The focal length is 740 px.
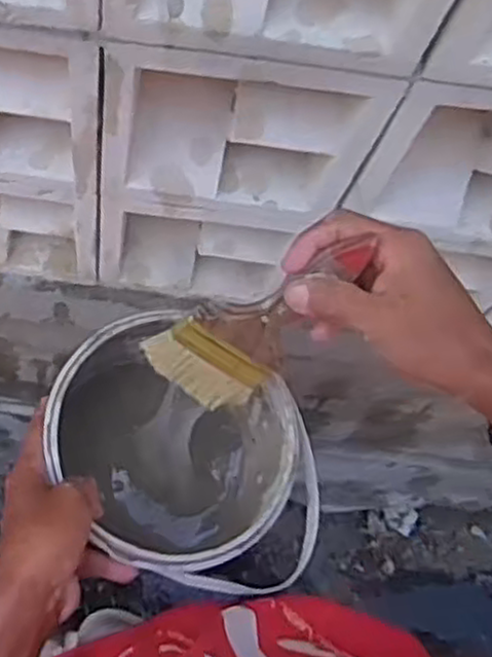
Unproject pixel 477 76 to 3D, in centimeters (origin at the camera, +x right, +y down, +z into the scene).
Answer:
(14.2, -15.8, 46.0)

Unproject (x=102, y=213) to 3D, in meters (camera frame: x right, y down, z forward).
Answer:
(-0.130, -0.104, 0.648)

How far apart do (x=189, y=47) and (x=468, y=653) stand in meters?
1.614

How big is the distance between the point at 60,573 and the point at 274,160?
36.4 centimetres

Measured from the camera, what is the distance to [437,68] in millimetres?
458

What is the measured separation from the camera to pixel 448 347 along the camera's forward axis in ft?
1.357

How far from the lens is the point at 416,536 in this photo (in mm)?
1889

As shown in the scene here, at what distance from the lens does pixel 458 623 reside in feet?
6.136

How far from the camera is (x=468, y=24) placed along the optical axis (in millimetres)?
423

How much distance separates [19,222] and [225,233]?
20.4cm

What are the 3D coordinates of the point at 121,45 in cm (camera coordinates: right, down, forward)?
(-7.9, -18.1, 44.4)

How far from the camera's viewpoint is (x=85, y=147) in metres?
0.549

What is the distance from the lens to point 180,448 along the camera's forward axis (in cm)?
61.6

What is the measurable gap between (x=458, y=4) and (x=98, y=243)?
40.5 cm

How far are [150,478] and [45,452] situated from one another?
146mm

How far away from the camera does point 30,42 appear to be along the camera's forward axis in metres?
0.440

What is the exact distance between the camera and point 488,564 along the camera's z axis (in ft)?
6.143
